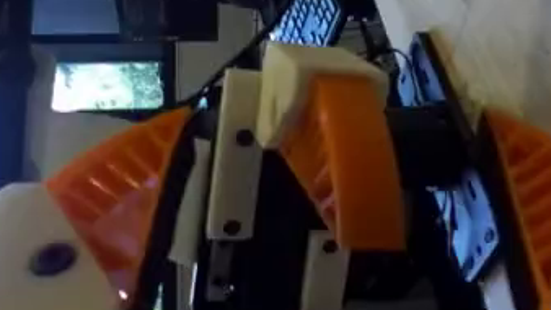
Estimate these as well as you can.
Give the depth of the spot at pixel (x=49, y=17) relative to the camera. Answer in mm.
3167

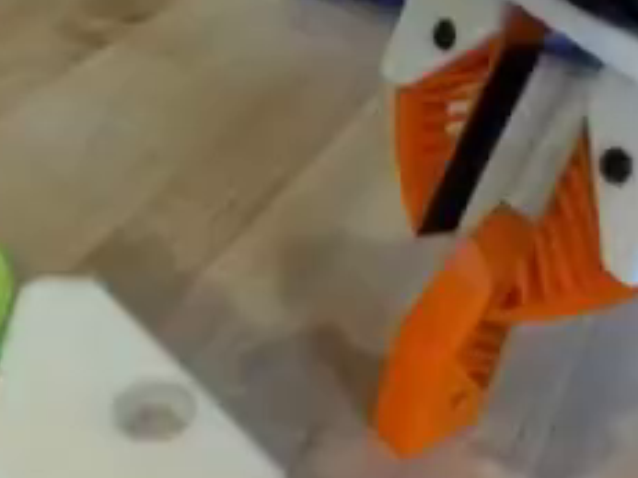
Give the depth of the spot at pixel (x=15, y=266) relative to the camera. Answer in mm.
398

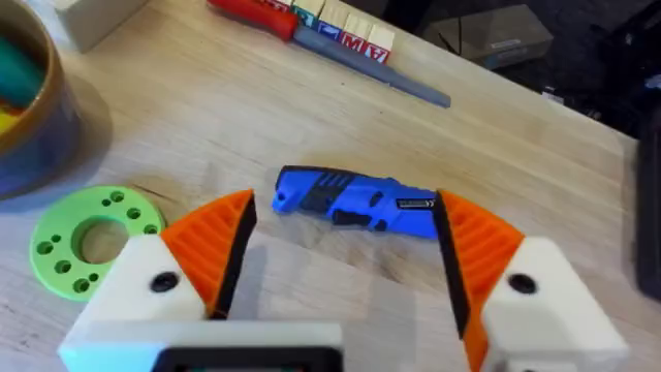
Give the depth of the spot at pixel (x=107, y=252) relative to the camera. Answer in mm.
293

